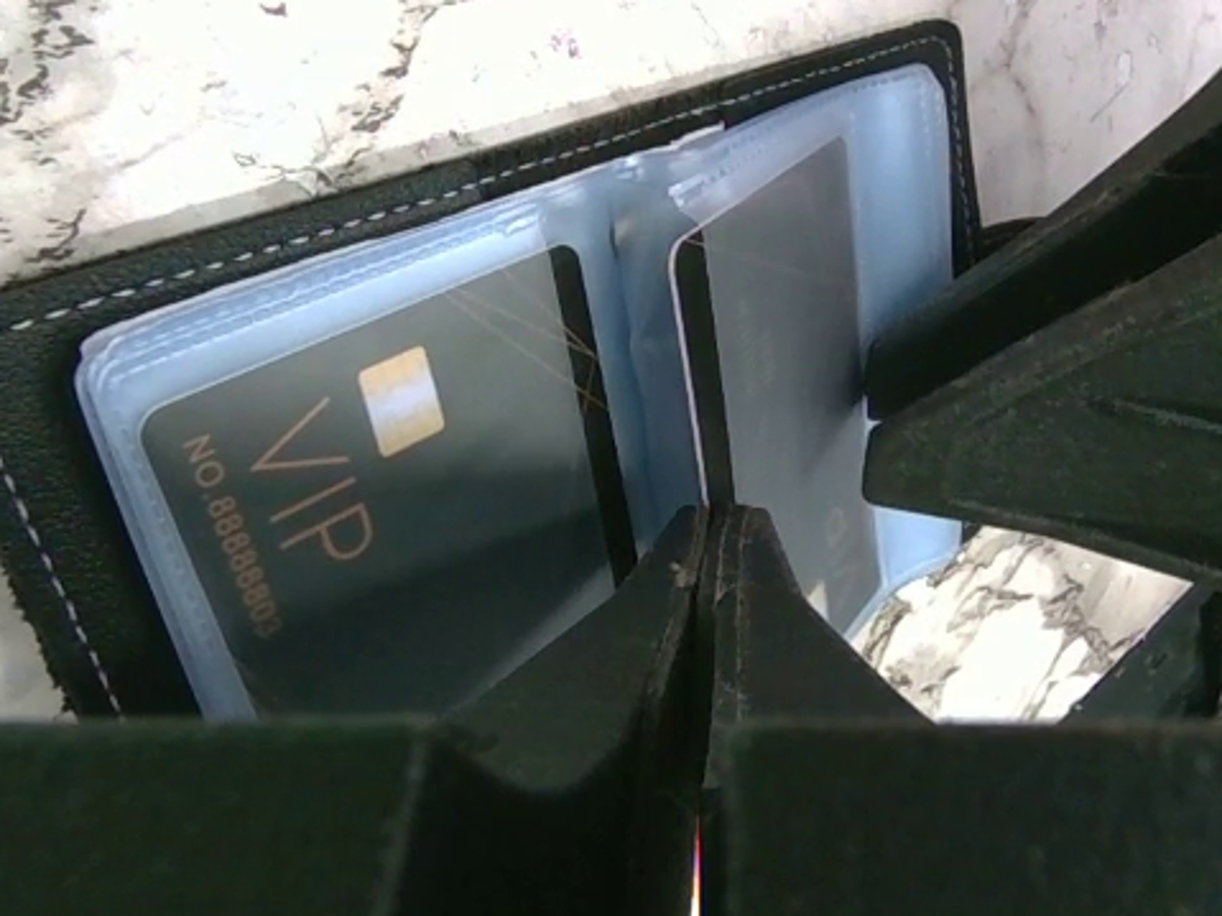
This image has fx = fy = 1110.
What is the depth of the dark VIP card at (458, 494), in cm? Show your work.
Actual size ≈ 5.3 cm
Endpoints: (208, 594), (611, 434)
Size in the image = √((611 - 208)² + (594 - 434)²) = 434 px
Depth = focal length · actual size / size in the image = 1110 · 5.3 / 434 = 13.6 cm
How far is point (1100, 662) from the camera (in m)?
0.303
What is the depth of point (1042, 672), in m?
0.279
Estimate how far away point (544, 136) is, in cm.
14.0
